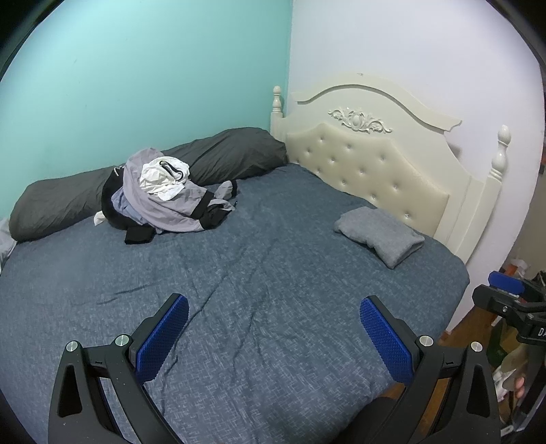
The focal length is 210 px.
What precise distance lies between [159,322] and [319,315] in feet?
1.505

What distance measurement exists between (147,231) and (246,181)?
0.616 metres

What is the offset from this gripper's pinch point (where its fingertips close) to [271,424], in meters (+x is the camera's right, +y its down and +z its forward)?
(-0.005, 0.287, 0.140)

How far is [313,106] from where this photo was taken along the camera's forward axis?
1006 millimetres

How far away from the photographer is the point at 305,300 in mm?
526

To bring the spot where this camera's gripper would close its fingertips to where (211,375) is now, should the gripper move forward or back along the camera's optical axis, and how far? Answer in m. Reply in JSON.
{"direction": "forward", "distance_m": 0.220}

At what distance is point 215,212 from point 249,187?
1.088 ft

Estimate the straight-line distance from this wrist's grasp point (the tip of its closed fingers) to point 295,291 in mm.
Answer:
439

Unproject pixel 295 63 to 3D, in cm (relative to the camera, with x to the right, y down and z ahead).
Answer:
(13.5, -116.0, 105.6)

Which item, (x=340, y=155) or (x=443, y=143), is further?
(x=340, y=155)

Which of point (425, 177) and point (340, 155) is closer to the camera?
point (425, 177)

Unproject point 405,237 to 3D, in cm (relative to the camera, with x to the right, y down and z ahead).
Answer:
(44.7, -0.8, 63.6)

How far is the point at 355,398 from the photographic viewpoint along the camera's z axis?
30.4cm

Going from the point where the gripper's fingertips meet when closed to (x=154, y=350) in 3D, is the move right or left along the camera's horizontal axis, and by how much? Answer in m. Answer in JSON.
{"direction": "left", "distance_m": 0.049}

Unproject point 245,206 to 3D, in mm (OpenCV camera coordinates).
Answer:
(-125, -144, 917)

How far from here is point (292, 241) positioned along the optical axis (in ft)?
2.393

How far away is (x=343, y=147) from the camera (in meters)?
0.950

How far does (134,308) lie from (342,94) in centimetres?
117.7

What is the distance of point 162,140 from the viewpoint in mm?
1022

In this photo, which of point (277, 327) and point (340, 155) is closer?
point (277, 327)

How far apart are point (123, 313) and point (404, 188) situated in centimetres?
106.5

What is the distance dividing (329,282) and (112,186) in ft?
2.900

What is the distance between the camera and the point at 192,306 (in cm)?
48.2

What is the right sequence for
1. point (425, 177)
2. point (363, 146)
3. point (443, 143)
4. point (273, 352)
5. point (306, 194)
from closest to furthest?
point (273, 352) < point (443, 143) < point (425, 177) < point (363, 146) < point (306, 194)

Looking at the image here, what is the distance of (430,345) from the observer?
0.204 feet

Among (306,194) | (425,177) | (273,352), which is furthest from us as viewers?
(306,194)

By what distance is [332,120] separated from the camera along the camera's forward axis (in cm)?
94.4
